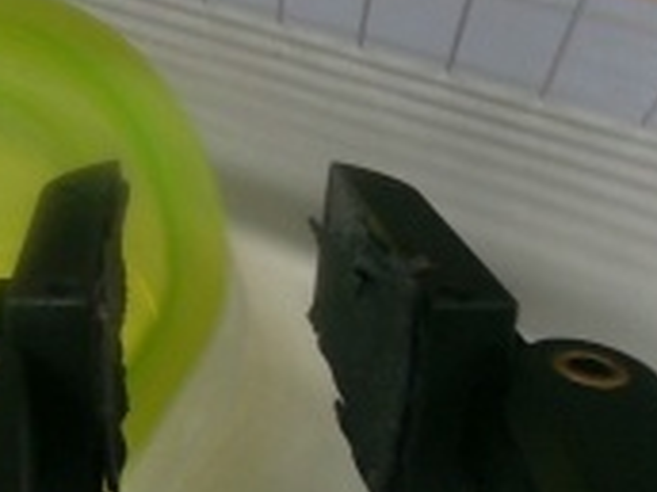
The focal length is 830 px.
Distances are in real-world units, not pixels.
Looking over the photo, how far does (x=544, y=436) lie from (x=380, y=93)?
0.173m

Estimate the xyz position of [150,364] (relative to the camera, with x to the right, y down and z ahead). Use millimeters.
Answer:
(-27, 18, 125)

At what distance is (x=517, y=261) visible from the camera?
0.673ft

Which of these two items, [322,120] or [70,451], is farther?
[322,120]

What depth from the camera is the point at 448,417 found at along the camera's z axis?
0.081 meters

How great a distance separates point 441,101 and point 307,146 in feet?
0.132

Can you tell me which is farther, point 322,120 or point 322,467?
point 322,120

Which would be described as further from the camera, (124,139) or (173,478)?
(173,478)

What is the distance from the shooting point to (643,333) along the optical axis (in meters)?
0.197

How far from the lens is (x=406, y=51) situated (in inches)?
9.64

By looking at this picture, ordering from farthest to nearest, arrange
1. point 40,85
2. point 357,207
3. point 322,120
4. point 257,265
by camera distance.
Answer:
1. point 322,120
2. point 257,265
3. point 40,85
4. point 357,207

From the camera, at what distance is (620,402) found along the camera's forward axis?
0.073 m

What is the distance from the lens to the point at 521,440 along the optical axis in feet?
0.238

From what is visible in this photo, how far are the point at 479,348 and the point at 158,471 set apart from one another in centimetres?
10.5

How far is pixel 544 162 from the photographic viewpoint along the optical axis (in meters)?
0.224

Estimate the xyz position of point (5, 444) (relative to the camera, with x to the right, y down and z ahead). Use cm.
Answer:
(-2.3, 1.5, 5.8)

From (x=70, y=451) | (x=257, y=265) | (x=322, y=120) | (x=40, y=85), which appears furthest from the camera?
(x=322, y=120)

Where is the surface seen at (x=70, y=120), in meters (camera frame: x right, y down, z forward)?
(-0.043, -0.021, 0.134)

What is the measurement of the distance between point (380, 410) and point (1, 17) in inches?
3.59

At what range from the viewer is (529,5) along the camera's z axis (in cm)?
26.6

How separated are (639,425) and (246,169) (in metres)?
0.153

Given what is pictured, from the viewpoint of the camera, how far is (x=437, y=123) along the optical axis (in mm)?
229
